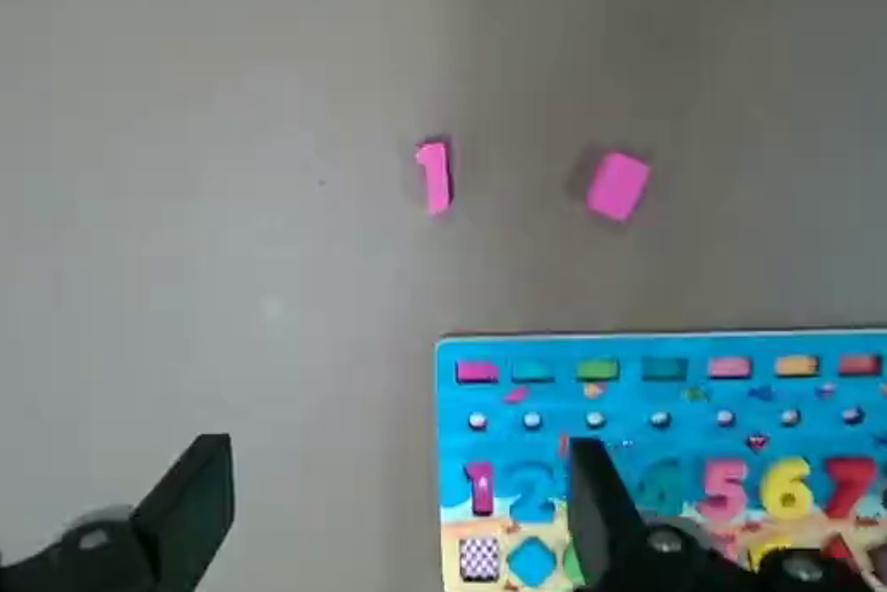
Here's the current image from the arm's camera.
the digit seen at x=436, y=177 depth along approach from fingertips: 21.3 cm
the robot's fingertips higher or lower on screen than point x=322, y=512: higher
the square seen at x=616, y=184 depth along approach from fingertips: 21.1 cm
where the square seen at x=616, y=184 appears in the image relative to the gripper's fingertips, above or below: above
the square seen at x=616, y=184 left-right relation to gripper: right
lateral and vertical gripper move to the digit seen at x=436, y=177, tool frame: 0.3 cm right, then 5.7 cm up
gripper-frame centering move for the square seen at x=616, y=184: 10.0 cm right, then 5.3 cm up
